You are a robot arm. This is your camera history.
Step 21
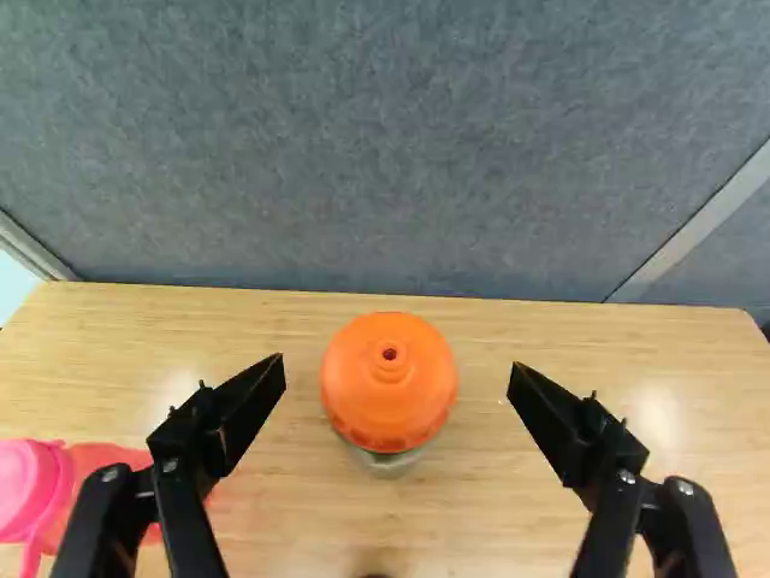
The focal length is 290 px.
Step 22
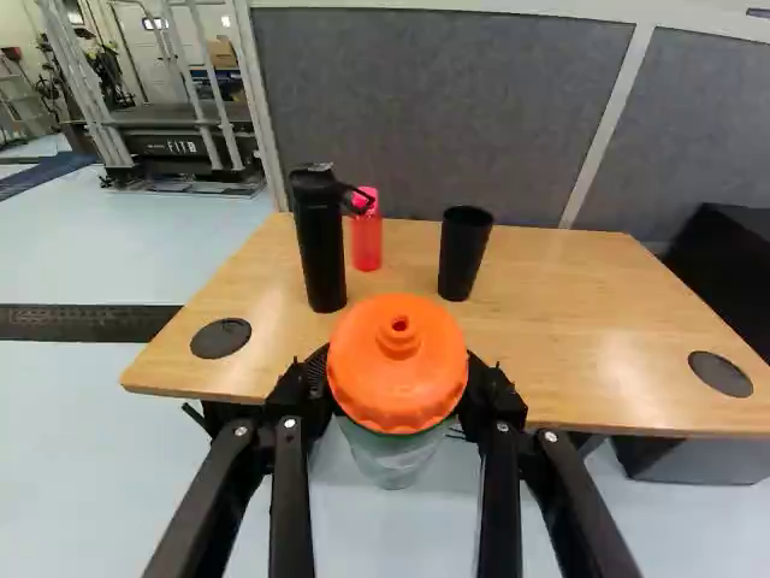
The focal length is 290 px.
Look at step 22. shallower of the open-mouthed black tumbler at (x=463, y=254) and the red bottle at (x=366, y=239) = open-mouthed black tumbler
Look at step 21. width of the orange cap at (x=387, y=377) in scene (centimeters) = 6.7
